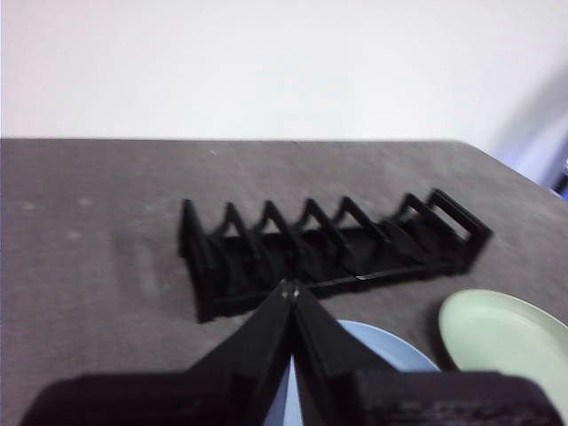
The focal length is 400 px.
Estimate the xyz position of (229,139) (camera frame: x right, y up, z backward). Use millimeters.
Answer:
(-122, 146, -796)

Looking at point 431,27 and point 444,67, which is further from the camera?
point 444,67

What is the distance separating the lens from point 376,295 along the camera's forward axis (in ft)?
1.664

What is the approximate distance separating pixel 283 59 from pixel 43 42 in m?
0.388

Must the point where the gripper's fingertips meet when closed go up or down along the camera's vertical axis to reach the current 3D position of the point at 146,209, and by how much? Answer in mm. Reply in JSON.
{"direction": "up", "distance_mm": 33}

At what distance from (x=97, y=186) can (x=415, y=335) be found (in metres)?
0.465

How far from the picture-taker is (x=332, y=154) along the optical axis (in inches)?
33.31

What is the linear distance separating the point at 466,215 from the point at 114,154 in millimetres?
547

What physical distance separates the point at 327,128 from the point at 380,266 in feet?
1.490

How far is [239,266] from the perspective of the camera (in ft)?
1.536

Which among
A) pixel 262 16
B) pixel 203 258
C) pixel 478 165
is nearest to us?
pixel 203 258

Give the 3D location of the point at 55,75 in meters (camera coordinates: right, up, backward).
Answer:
(-0.357, 0.209, -0.613)

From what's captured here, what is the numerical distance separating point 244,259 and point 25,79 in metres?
0.438

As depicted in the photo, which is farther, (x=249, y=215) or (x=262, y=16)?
(x=262, y=16)

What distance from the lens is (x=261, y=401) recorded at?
0.080 meters

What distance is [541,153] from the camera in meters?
1.339

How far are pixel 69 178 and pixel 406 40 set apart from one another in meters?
0.694

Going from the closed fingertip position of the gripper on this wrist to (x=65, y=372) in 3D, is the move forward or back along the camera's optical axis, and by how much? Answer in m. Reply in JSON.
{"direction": "forward", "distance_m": 0.209}

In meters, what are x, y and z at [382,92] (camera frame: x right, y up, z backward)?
(0.206, 0.272, -0.906)

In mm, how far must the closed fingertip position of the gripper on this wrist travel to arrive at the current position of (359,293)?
387

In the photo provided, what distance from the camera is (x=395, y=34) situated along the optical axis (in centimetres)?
82.6

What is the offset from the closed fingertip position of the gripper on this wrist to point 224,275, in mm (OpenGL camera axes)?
(-73, -41, -309)

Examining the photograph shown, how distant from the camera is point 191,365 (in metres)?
0.373

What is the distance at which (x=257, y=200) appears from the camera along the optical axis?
0.635 meters

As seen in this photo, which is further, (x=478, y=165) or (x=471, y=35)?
(x=478, y=165)

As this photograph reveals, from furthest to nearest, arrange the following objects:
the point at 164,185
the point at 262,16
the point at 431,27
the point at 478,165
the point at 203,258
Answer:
the point at 478,165 → the point at 431,27 → the point at 262,16 → the point at 164,185 → the point at 203,258

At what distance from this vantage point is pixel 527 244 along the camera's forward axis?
705mm
